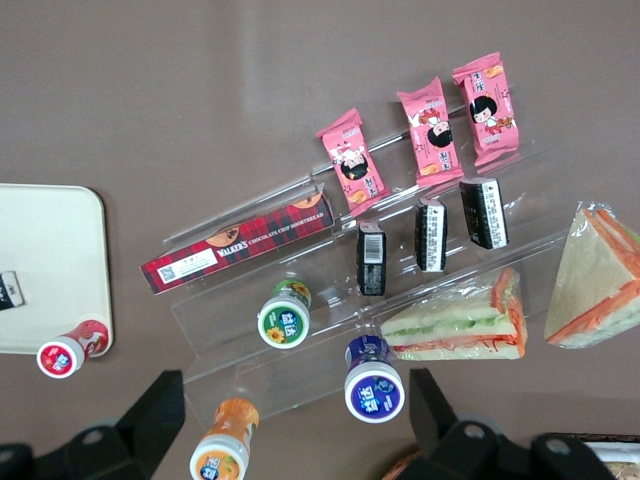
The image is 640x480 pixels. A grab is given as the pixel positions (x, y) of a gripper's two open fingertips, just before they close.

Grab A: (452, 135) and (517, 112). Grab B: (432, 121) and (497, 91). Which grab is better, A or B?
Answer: A

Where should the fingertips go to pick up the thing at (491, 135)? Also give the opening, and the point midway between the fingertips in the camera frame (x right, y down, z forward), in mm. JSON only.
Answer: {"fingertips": [[447, 108], [516, 113]], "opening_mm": 88, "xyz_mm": [201, -165, 488]}

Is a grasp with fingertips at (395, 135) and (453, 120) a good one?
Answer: Yes

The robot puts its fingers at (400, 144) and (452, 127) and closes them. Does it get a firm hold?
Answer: Yes

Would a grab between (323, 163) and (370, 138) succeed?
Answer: Yes

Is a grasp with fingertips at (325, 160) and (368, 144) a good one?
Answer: Yes

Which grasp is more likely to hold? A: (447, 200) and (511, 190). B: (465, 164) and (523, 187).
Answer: A

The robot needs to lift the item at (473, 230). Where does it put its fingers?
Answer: [[454, 218], [509, 203]]

